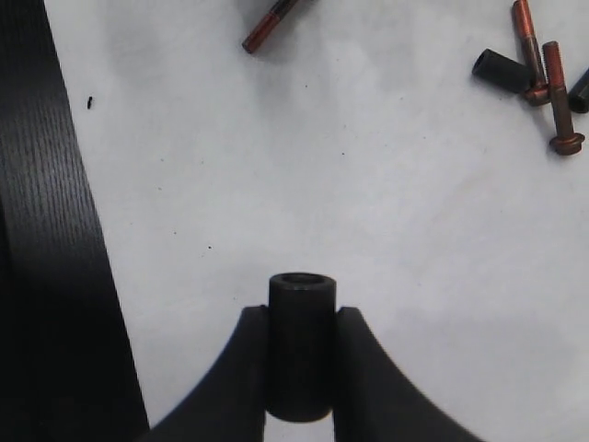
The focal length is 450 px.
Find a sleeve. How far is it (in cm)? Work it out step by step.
Location: (302, 355)
Edge pixels: (299, 422), (302, 273)
Apparent span = √((302 − 299)² + (422 − 273)²) = 149 px
True span ≈ 3.5 cm
Distance from the camera = focal length × true span ÷ apparent span = 450 × 3.5 ÷ 149 = 10.6 cm
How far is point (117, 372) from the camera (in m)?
0.281
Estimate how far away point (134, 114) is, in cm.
29.5
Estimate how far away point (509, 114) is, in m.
0.312
